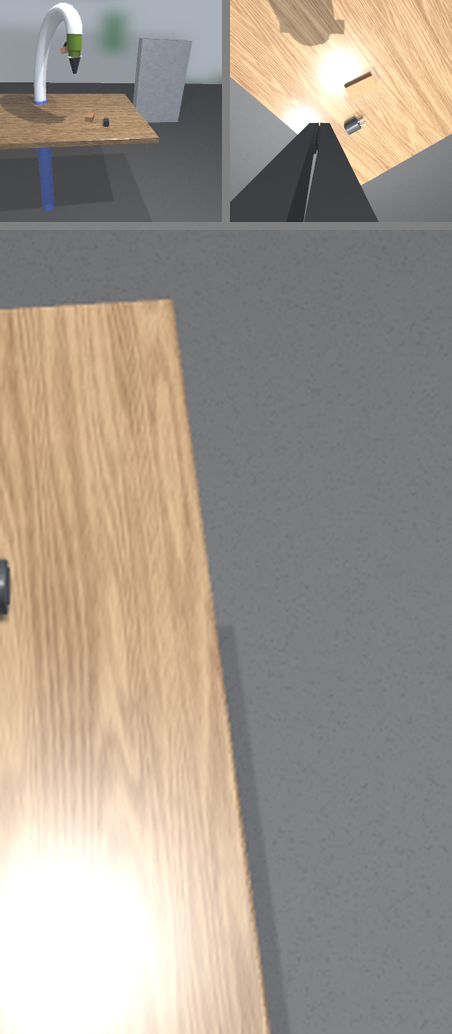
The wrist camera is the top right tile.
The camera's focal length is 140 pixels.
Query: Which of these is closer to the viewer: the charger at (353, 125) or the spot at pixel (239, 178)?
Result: the charger at (353, 125)
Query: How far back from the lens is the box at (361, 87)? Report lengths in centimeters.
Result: roughly 32.7 centimeters
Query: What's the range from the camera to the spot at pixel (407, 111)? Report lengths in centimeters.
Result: roughly 39.5 centimeters
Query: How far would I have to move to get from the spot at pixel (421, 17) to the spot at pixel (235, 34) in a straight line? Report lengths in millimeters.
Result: roughly 409 millimeters
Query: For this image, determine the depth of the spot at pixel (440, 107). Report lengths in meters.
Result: roughly 0.393 meters
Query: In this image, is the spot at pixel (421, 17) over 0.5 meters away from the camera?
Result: no
